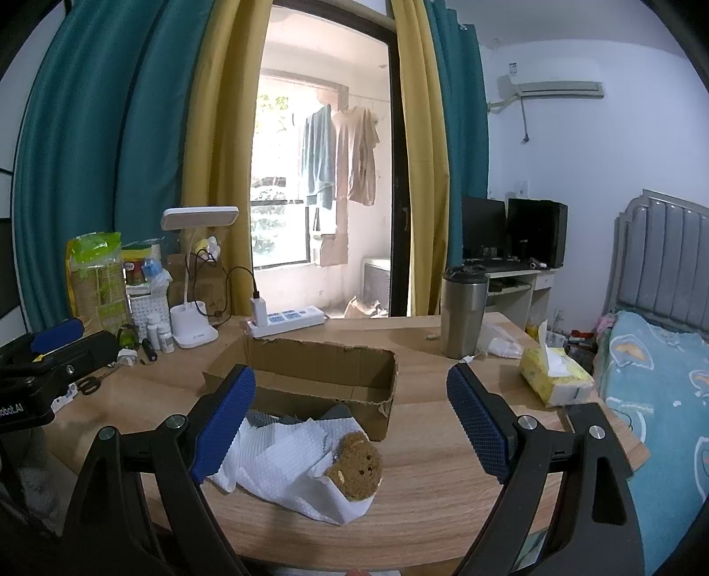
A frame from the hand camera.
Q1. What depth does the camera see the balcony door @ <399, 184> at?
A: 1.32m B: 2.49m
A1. A

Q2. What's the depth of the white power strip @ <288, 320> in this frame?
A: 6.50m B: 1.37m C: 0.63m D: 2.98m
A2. C

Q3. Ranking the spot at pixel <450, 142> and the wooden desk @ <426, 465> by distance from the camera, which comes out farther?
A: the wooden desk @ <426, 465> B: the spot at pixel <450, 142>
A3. B

